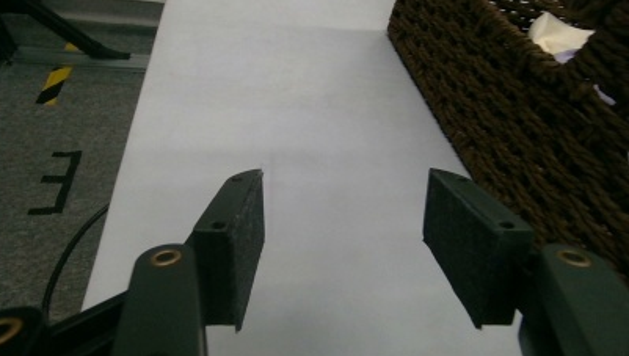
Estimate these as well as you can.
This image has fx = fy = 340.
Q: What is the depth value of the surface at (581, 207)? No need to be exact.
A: about 15 cm
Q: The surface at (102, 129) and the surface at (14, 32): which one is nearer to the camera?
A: the surface at (102, 129)
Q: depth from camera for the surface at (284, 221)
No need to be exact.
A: about 17 cm
